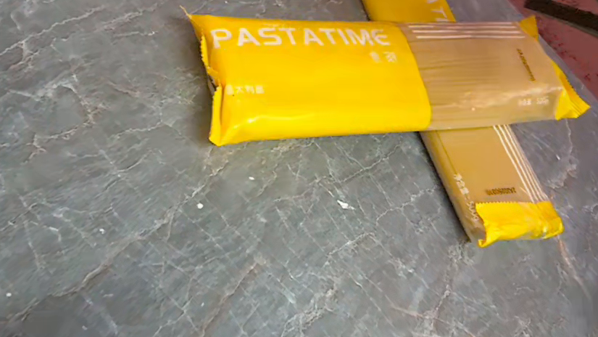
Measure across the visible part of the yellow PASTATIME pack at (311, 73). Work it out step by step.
Real size ≈ 7.4 cm
Opposite edges: (308, 22), (316, 136)
Size in the image = √((316 - 308)² + (136 - 22)²) = 114 px
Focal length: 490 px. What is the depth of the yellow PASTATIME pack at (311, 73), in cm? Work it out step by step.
Distance from the camera = focal length × real size / size in the image = 490 × 7.4 / 114 = 31.8 cm
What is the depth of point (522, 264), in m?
0.339
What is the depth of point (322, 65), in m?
0.309
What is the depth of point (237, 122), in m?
0.276
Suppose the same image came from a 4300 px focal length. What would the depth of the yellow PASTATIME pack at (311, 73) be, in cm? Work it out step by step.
Distance from the camera = focal length × real size / size in the image = 4300 × 7.4 / 114 = 279.1 cm
